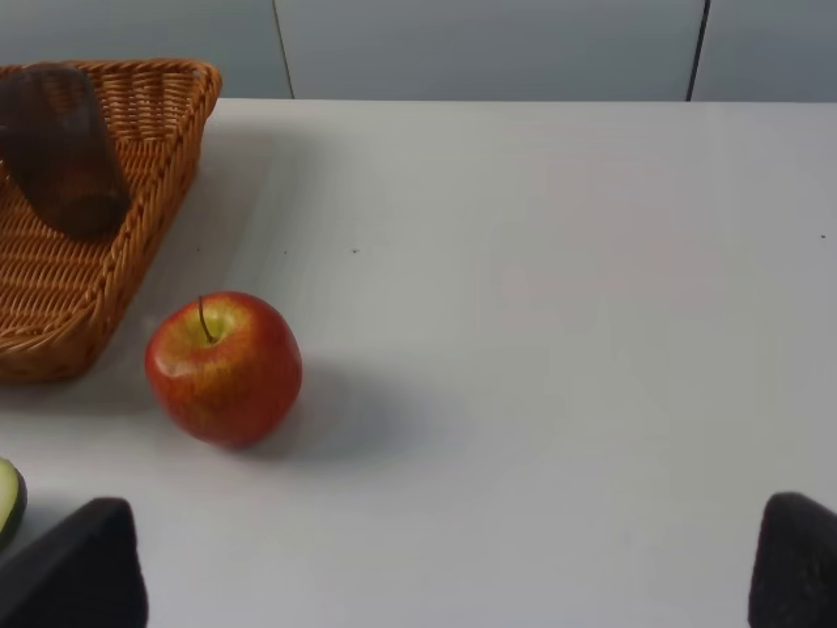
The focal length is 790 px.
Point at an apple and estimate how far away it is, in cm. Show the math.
Location: (222, 359)
Opposite edges: (186, 307), (269, 431)
Size in the image = √((269 - 186)² + (431 - 307)²) = 149 px
Real size ≈ 8.2 cm
Distance from the camera = focal length × real size / size in the image = 790 × 8.2 / 149 = 43.5 cm
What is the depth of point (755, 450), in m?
0.432
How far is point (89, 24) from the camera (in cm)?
88.3
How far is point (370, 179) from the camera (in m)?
0.609
